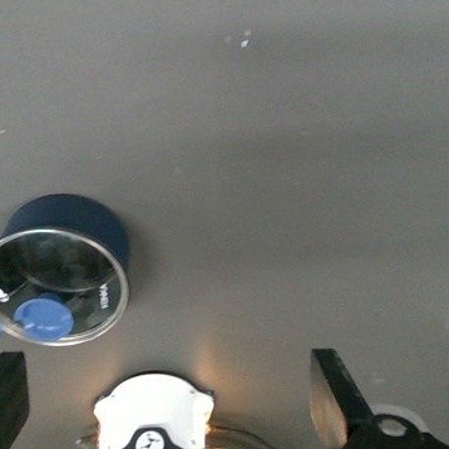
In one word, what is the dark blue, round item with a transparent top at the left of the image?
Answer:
Pot
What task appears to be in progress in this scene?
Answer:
The gripper appears to be positioned over a grey surface near a piece of cookware, possibly to manipulate it.
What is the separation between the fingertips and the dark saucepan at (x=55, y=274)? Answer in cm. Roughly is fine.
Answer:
42 centimetres.
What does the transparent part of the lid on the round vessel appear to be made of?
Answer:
Clear glass
